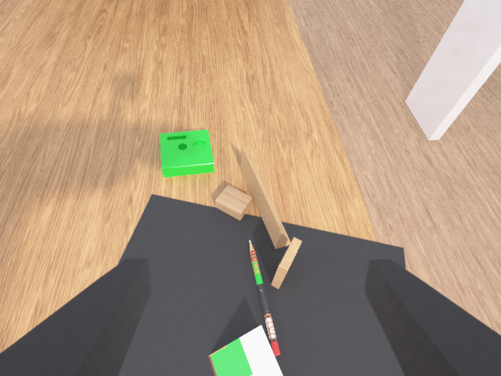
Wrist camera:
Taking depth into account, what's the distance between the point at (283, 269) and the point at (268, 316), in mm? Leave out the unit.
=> 64
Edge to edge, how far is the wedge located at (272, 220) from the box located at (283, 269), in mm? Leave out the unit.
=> 16
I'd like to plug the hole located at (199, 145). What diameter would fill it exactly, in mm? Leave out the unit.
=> 21
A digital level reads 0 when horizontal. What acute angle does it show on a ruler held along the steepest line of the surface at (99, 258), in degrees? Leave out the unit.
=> 0
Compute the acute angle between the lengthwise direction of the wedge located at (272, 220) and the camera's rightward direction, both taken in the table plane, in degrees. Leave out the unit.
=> 70
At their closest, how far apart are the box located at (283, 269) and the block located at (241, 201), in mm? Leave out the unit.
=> 80
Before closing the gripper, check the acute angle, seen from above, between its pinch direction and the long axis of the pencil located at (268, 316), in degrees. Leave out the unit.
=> 78
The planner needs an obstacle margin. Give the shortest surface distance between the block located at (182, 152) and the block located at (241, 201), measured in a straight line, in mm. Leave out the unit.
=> 43
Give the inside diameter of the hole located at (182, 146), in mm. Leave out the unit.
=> 14
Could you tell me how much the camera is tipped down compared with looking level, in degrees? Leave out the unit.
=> 53
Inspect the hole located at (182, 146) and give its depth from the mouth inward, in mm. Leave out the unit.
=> 9
